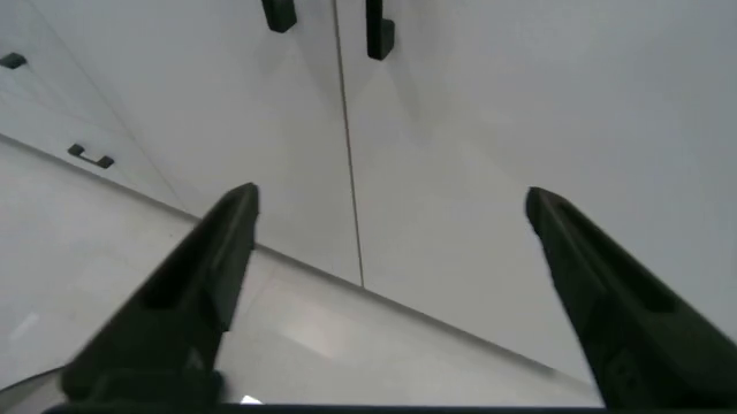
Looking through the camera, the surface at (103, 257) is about 0.857 m away.
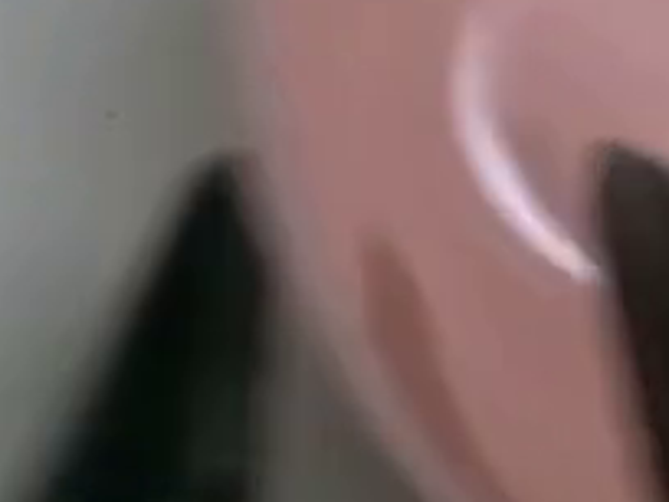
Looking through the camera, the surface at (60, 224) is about 0.169 m away.
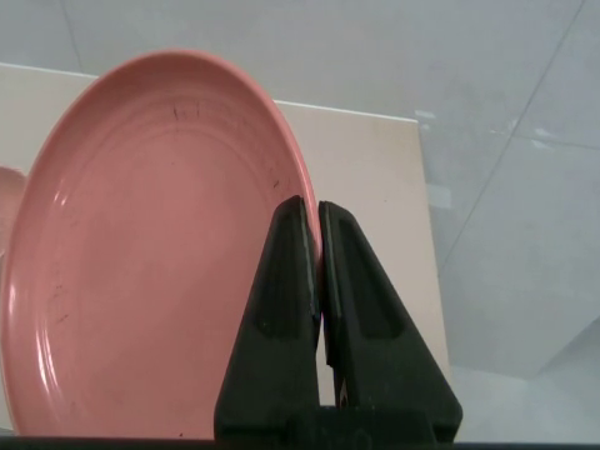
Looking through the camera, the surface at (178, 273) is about 0.173 m away.
